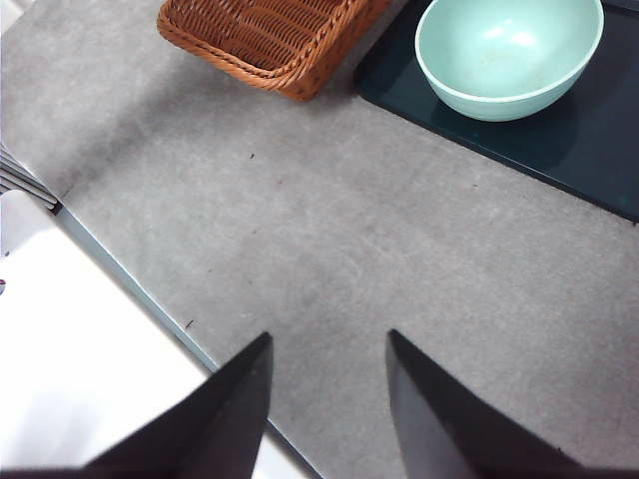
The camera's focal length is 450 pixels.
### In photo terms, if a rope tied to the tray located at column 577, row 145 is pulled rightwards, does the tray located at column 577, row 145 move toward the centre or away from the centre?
away from the centre

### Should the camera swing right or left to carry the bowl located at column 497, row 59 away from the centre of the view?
left

